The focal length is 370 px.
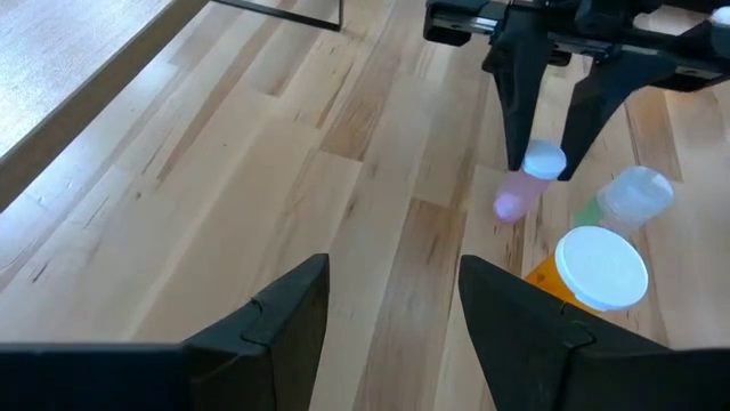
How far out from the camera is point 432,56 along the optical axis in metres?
0.373

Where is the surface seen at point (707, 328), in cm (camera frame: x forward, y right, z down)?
(24.4, 22.7, 8.0)

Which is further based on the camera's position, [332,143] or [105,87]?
[332,143]

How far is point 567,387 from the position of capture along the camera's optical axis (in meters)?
0.061

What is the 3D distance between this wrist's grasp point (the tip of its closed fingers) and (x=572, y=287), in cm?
12.2

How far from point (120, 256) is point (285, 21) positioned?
281mm

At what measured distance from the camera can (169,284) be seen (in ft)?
0.757

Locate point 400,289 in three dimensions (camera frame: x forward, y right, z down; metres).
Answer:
(0.242, 0.022, 0.053)

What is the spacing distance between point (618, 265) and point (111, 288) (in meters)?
0.292

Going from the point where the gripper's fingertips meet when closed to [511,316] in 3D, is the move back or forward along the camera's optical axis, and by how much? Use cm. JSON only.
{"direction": "back", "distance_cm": 3.3}

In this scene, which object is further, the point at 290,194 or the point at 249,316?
the point at 290,194

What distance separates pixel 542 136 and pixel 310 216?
8.49 inches

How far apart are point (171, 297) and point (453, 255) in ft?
0.607

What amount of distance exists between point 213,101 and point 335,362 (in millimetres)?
237

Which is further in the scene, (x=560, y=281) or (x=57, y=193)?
(x=57, y=193)

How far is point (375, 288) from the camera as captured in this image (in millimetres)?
241

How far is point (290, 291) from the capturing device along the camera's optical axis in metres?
0.078

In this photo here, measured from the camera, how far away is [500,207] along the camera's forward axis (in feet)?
0.883

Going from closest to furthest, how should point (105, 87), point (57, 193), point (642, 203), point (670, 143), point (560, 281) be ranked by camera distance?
point (105, 87), point (560, 281), point (642, 203), point (57, 193), point (670, 143)

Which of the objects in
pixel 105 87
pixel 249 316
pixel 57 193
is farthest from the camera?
pixel 57 193

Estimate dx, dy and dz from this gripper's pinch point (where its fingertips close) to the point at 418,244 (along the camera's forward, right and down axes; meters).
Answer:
(0.150, 0.025, 0.006)

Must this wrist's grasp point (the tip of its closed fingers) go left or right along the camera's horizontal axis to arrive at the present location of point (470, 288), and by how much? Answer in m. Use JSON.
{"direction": "right", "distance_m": 0.017}

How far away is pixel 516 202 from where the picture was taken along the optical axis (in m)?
0.256

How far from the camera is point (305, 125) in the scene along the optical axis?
310 mm

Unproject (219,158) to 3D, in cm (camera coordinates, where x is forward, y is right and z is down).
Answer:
(28.5, -11.4, -3.9)

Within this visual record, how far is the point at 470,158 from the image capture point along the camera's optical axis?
0.306 metres
